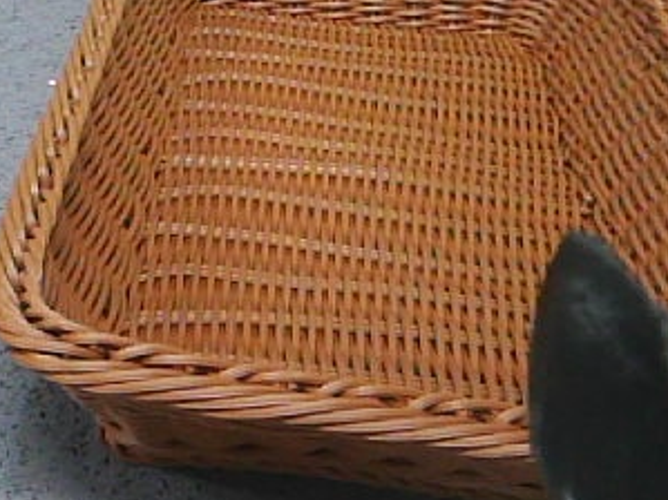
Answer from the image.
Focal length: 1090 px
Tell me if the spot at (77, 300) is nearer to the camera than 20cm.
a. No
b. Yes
a.
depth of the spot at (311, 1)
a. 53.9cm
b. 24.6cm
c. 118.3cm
a.
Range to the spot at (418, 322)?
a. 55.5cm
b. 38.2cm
b.
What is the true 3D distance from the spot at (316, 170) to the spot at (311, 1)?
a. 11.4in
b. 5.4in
b.
